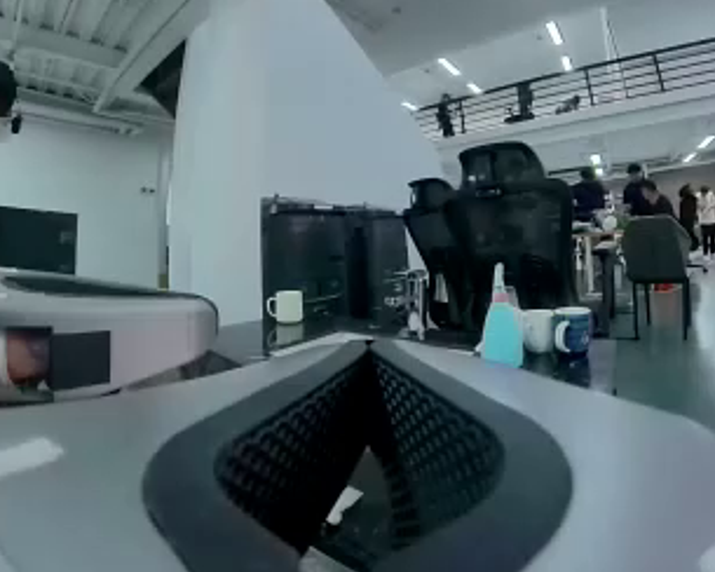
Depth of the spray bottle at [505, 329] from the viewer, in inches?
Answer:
I'd say 27.2in.
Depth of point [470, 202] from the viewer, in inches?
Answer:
I'd say 49.0in.
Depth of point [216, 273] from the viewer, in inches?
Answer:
I'd say 59.2in.
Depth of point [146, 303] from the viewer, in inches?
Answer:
I'd say 5.3in.
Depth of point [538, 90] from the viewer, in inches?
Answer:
I'd say 197.2in.
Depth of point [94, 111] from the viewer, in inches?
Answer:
I'd say 132.6in.
